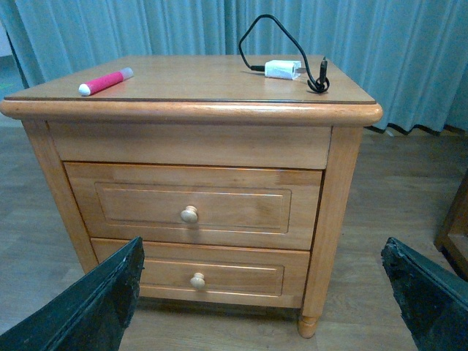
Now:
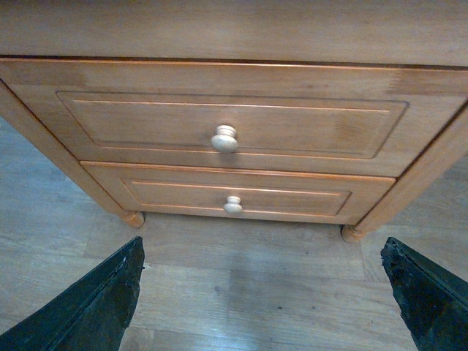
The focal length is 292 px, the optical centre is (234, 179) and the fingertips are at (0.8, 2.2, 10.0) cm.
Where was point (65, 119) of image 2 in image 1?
[93, 201]
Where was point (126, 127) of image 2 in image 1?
[129, 208]
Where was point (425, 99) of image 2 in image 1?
[298, 188]
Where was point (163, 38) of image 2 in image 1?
[158, 153]
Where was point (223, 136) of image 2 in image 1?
[188, 210]
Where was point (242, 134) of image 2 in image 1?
[201, 213]
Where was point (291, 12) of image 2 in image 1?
[219, 142]
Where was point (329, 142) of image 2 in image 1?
[255, 219]
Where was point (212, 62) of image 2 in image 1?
[183, 166]
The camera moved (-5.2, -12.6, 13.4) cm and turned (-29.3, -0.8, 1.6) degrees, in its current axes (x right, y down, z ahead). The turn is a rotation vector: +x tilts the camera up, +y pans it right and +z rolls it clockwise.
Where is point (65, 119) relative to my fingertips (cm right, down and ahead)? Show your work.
Match in image 1: (93, 201)
Lens distortion: small
Corrected for the turn = (93, 201) rotated by (29.3, 0.8, -1.6) degrees = (83, 48)
Shift in y = 48 - 119 = -71 px
Pixels from centre = 48 - 179 = -131 px
Depth = (focal length * move down - pixels from centre * move ahead) / shift = (292 * (-12.6) - (-131) * 13.4) / (-71) = (-3679.2 - (-1755.4)) / (-71) = -1923.8 / (-71) = 27.1 cm
Right of the camera: about -15.9 cm
Down from the camera: about -5.6 cm
Offset = (right, down, depth) - fingertips = (-15.9, -5.6, 27.1) - (0.8, 2.2, 10.0) = (-16.7, -7.8, 17.1) cm
Would the fingertips close on that exact spot? no
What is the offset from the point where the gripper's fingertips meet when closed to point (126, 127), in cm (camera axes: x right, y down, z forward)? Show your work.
Match in image 1: (129, 208)
Lens distortion: small
Corrected for the turn = (129, 208) rotated by (29.3, 0.8, -1.6) degrees = (124, 55)
Shift in y = 55 - 127 = -72 px
Pixels from centre = 55 - 179 = -124 px
Depth = (focal length * move down - pixels from centre * move ahead) / shift = (292 * (-12.6) - (-124) * 13.4) / (-72) = (-3679.2 - (-1661.6)) / (-72) = -2017.6 / (-72) = 28.0 cm
Right of the camera = (x - centre x) * depth / focal length = (126 - 234) * 28.0 / 292 = -10.4 cm
Down from the camera = (y - centre y) * depth / focal length = (127 - 179) * 28.0 / 292 = -5.0 cm
Offset = (right, down, depth) - fingertips = (-10.4, -5.0, 28.0) - (0.8, 2.2, 10.0) = (-11.2, -7.2, 18.0) cm
Would the fingertips close on that exact spot? no
